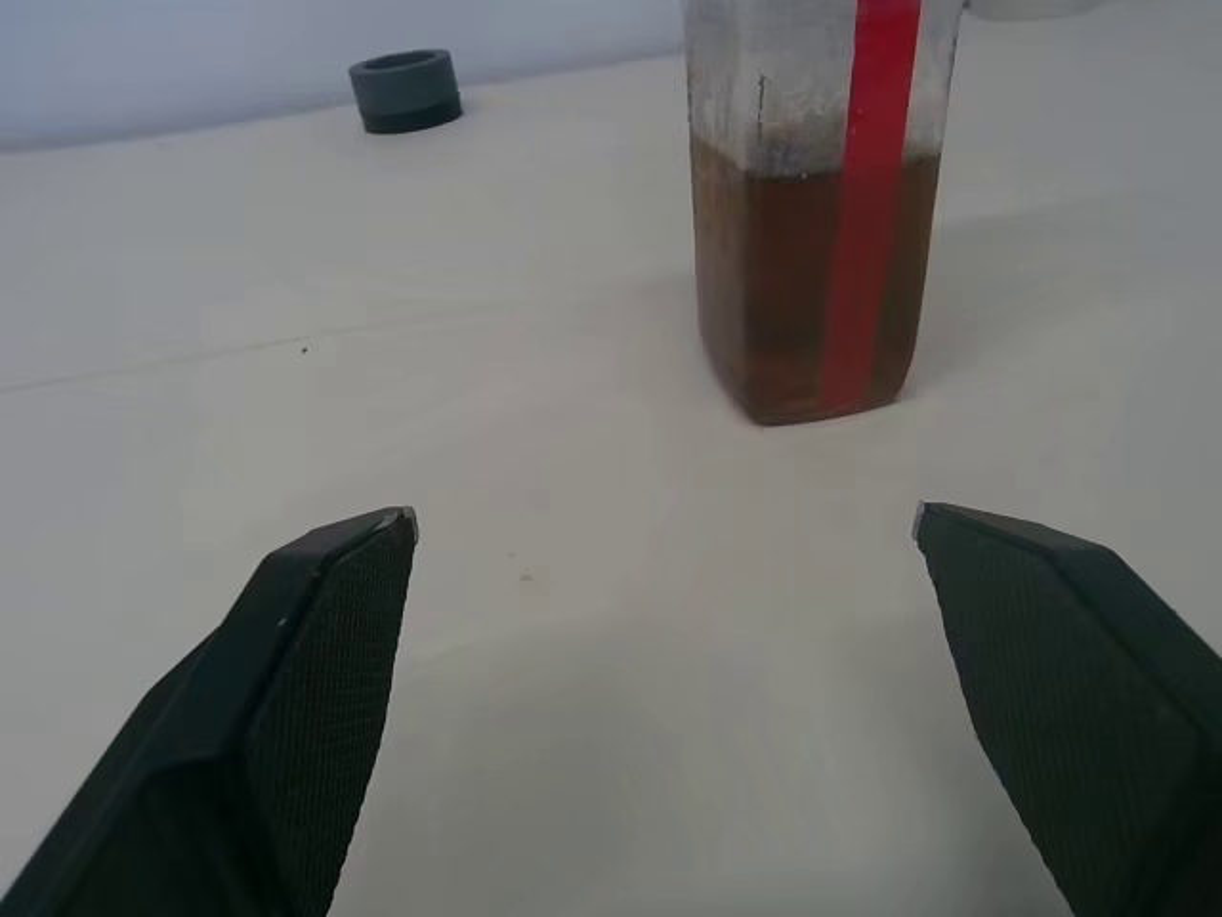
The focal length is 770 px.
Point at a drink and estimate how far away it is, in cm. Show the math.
Pixel: (802, 289)
Edge pixels: (694, 213), (932, 213)
Apparent size = 932 - 694 = 238 px
Actual size ≈ 6.1 cm
Depth = focal length · actual size / apparent size = 770 · 6.1 / 238 = 19.7 cm
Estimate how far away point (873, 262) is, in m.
0.181
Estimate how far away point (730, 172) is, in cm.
17.7
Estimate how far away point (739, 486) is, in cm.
20.1
